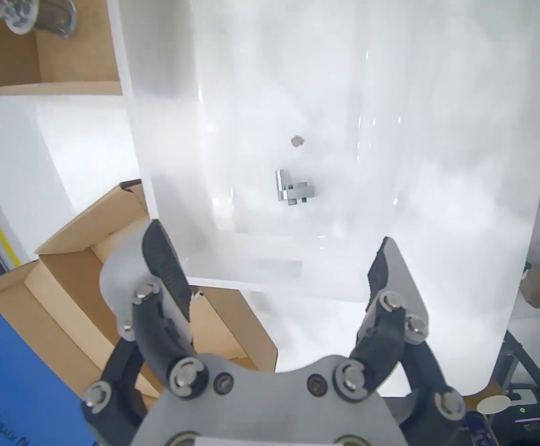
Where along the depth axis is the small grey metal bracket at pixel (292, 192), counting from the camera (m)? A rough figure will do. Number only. 0.24
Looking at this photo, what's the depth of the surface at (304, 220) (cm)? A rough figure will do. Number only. 26
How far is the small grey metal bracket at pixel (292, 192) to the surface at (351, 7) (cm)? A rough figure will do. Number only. 17
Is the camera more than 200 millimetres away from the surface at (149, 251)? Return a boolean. false
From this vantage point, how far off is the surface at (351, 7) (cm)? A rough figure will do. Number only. 19
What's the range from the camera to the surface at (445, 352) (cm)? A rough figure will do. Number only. 30
